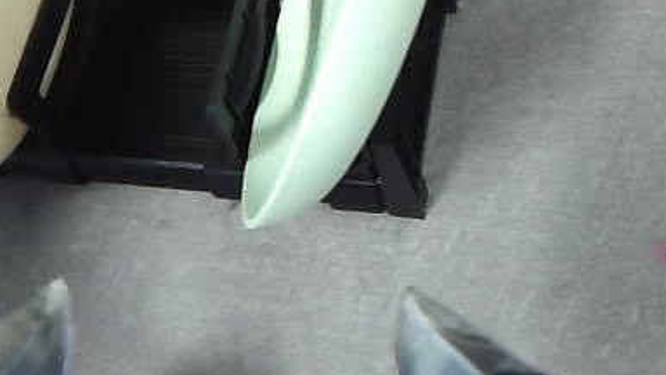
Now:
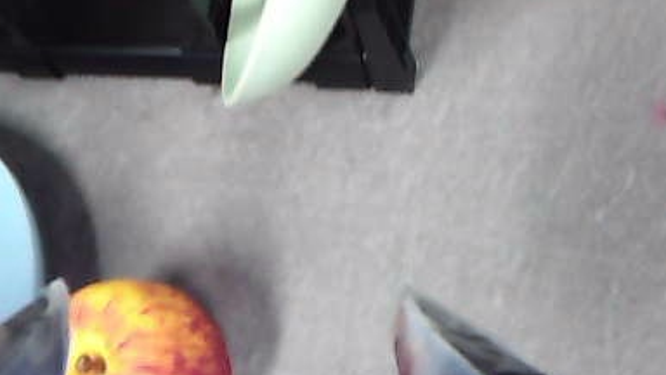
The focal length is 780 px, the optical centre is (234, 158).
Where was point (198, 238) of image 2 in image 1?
[210, 350]
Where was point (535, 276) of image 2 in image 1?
out of view
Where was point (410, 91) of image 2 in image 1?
[421, 216]
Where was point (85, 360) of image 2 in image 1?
out of view
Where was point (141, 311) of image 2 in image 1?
out of view
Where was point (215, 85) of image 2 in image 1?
[234, 200]
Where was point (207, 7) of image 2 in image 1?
[231, 127]
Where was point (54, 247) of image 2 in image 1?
hidden
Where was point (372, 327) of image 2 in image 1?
out of view
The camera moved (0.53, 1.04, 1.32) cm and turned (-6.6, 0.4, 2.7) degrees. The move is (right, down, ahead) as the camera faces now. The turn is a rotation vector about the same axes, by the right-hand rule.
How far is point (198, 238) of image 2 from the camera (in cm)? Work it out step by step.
Same point in image 1: (210, 350)
Lens distortion: small
Corrected for the turn = (210, 350) rotated by (6.6, -0.4, -2.7) degrees = (212, 258)
Parallax in y = 258 - 238 = 20 px
Pixels from centre = 258 - 158 = 100 px
Depth = (focal length * move down - pixels from centre * move ahead) / parallax = (780 * 1.04 - 100 * 1.32) / 20 = (811.2 - 132) / 20 = 679.2 / 20 = 34.0 cm
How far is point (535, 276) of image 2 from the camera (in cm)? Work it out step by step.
Same point in image 1: out of view, so can't triangulate
Depth by eye ≈ 28.9 cm
